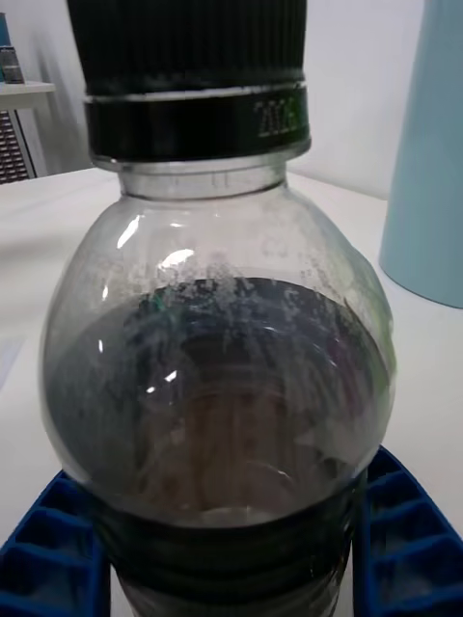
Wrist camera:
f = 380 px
Looking at the surface at (431, 328) and the surface at (366, 227), the camera sits closer to the surface at (431, 328).
The segment joining the surface at (427, 24) and the surface at (407, 330) has a length of 21 cm.
Of the surface at (407, 330) and the surface at (330, 140), the shallower in depth is the surface at (407, 330).
The surface at (366, 227) and the surface at (330, 140) sit about 20 cm from each other.
The estimated distance from the surface at (58, 230) to the surface at (431, 328) is 42 cm.
Relative to the camera, the surface at (31, 410) sits at a depth of 23 cm.
